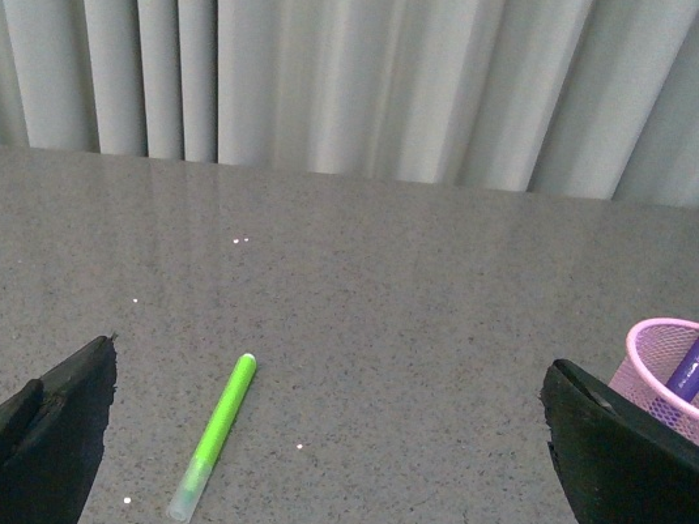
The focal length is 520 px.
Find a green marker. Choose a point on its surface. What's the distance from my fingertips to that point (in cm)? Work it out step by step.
Where the fingertips would meet: at (326, 358), depth ≈ 10.2 cm
Green marker: at (180, 508), depth ≈ 30.7 cm
Ahead = object depth − fingertip depth = 30.7 − 10.2 = 20.5 cm
Right of the fingertips ≈ -6.8 cm
Down from the fingertips ≈ 13.3 cm
Total distance = √(ahead² + right² + down²) = √(20.5² + (-6.8)² + 13.3²) = 25.4 cm
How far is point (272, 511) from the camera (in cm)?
31.2
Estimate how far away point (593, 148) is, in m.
0.672
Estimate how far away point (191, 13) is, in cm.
60.6
